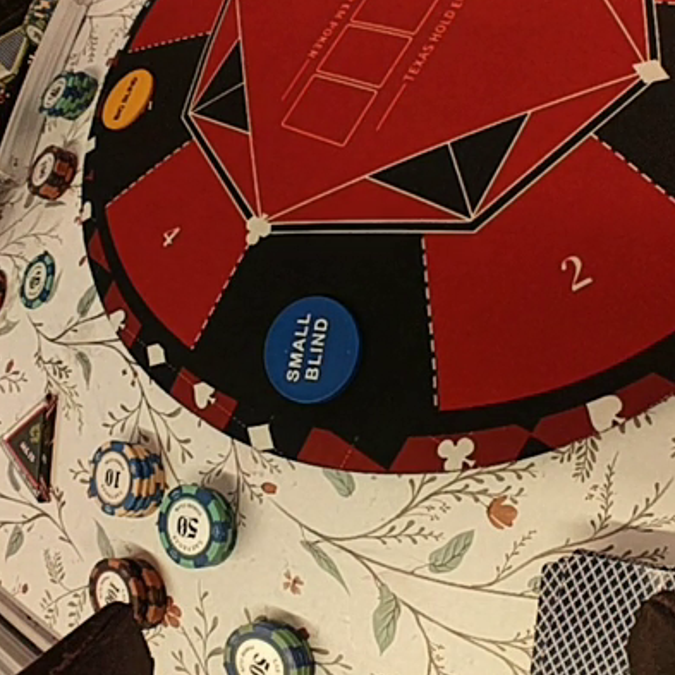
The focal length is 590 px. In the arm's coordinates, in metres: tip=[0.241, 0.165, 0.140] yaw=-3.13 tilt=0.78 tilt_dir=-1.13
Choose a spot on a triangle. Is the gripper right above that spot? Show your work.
Triangle: at (480, 152)
Going straight down, the gripper lands at: (521, 551)
Offset right in the image ~ -0.004 m
Offset up in the image ~ 0.170 m
Image right, in the arm's axes = (cos(yaw), sin(yaw)) = (cos(-3.13), sin(-3.13)) = (-1.000, -0.012)
Image up, in the arm's axes = (-sin(yaw), cos(yaw)) = (0.012, -1.000)
Move = offset right * image right + offset up * image up = -0.004 * (-1.000, -0.012) + 0.170 * (0.012, -1.000) = (0.006, -0.170) m
New position = tip + move = (0.241, 0.165) + (0.006, -0.170) = (0.247, -0.005) m
Length of the move = sqrt(0.006**2 + (-0.170)**2) = 0.170 m
Lined up (within 0.02 m)? 0.170 >= 0.02, so no
